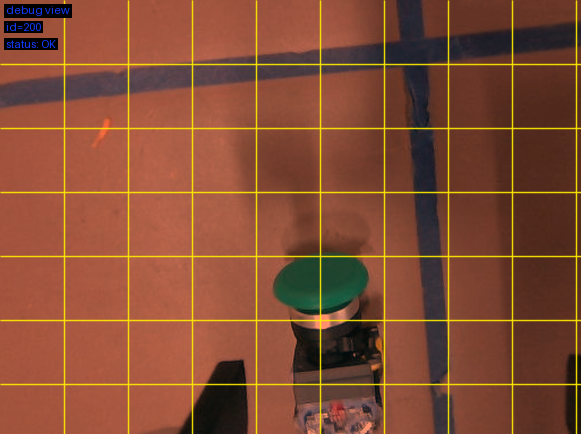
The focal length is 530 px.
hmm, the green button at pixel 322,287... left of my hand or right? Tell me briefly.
Confirmed: left.
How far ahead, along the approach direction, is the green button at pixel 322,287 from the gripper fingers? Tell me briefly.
The green button at pixel 322,287: 4 centimetres.
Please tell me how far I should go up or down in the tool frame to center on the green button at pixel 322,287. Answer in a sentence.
You need 1 centimetre up.
